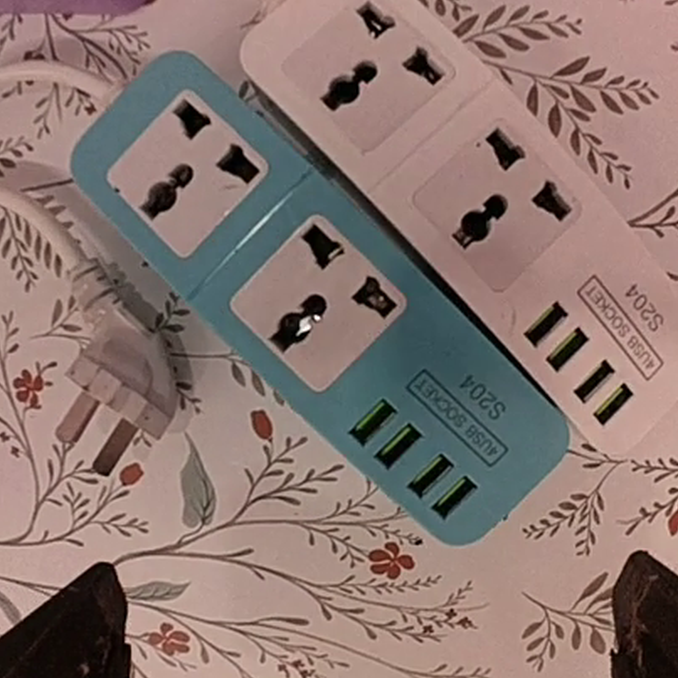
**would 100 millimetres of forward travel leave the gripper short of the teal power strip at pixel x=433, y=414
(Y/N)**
N.

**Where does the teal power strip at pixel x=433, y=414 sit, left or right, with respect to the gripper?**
right

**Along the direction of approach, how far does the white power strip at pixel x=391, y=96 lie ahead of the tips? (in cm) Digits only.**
8.9

